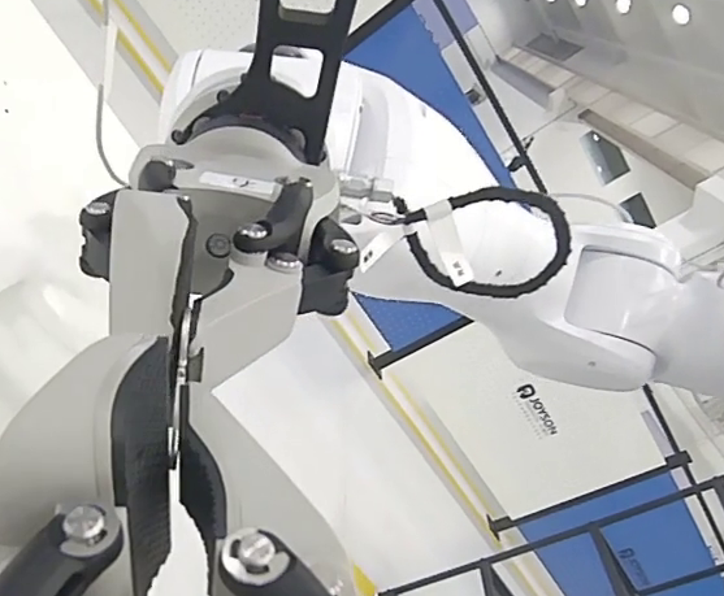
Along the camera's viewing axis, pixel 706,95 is 286 inches out.
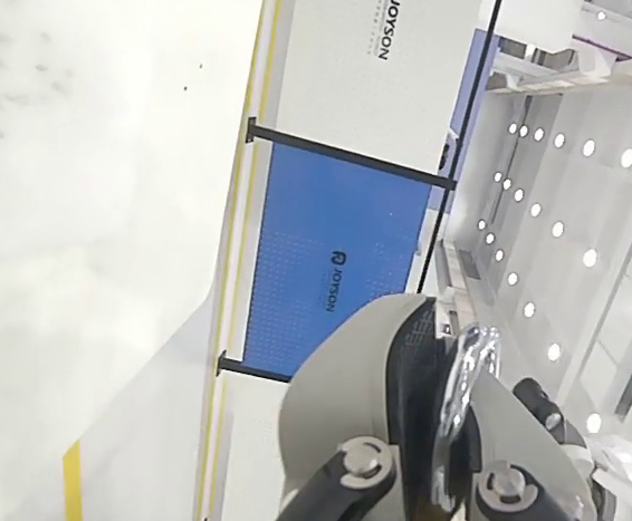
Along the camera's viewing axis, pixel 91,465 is 90 inches out.
